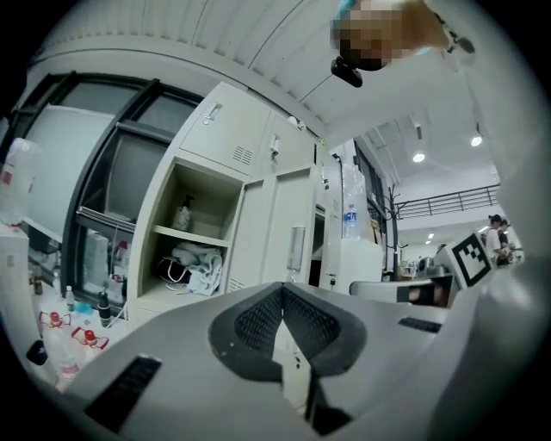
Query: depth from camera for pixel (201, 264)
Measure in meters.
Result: Close to 0.481 m.
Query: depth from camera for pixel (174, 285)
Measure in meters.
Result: Close to 0.365 m.
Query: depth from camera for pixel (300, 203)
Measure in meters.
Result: Close to 0.291 m.
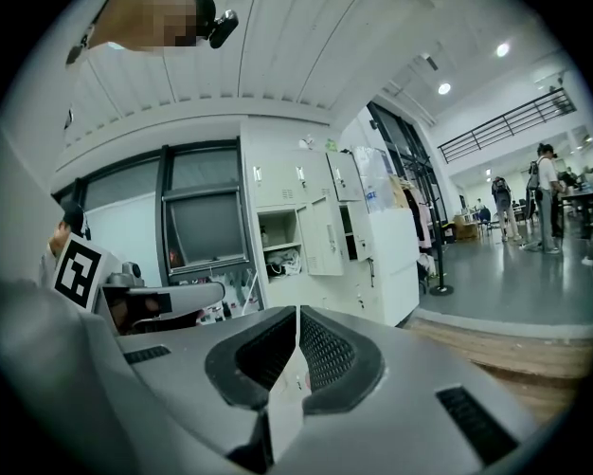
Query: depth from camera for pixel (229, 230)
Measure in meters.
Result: Close to 1.544 m.
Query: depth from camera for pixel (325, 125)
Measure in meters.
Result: Close to 1.685 m.
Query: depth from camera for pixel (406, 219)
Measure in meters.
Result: Close to 1.084 m.
